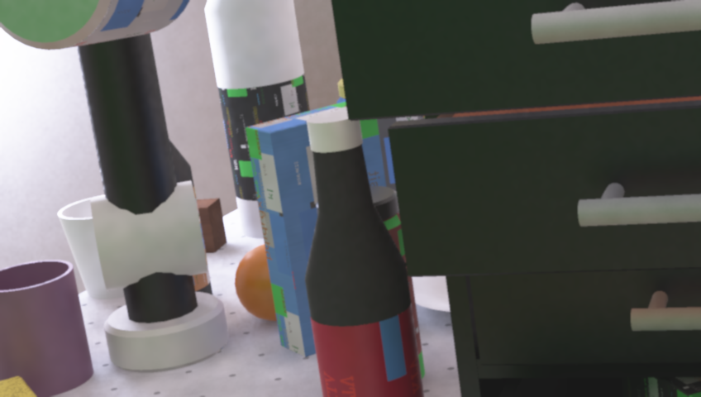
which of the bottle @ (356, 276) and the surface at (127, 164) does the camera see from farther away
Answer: The surface at (127, 164).
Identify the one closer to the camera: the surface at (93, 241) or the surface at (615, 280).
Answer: The surface at (615, 280).
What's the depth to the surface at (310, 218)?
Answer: 1092 mm.
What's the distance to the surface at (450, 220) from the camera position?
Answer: 650 mm.
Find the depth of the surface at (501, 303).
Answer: 764 mm.
